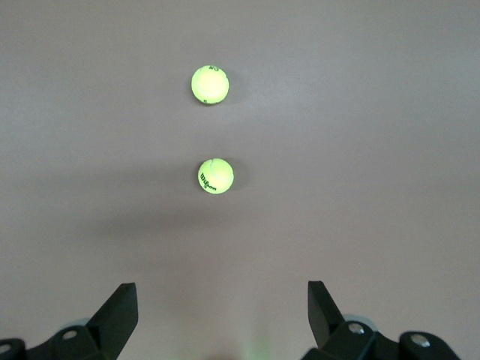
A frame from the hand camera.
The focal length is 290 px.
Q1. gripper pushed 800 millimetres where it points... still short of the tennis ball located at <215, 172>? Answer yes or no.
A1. No.

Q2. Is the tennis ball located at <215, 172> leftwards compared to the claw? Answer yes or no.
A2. Yes.

